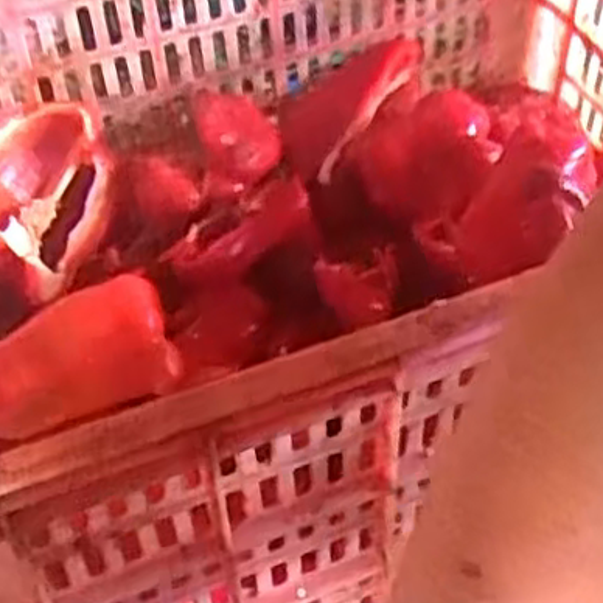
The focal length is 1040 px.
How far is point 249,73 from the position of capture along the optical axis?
28.27 inches

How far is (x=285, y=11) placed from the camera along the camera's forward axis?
0.692 m

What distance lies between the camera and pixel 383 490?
0.481m

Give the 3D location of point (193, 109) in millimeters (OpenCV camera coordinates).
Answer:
(-71, -126, 706)

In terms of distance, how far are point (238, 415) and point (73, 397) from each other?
0.615 feet

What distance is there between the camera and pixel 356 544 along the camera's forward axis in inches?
21.13

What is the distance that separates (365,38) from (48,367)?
13.29 inches

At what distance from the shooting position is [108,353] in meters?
0.547

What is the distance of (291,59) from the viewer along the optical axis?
2.375 ft

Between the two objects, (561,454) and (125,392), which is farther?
(125,392)

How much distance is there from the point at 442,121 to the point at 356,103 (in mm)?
100

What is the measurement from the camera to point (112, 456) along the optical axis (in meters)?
0.367

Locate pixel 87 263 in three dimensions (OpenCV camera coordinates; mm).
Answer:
(-134, -23, 663)

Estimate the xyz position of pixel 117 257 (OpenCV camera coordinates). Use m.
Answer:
(-0.116, -0.027, 0.667)

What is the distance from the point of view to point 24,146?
2.141 feet

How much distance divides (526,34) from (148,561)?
0.520 metres

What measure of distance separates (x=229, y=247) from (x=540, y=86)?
1.035 feet

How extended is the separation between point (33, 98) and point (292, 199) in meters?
0.178

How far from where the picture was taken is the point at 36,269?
0.641 m

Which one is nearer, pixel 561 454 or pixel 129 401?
pixel 561 454
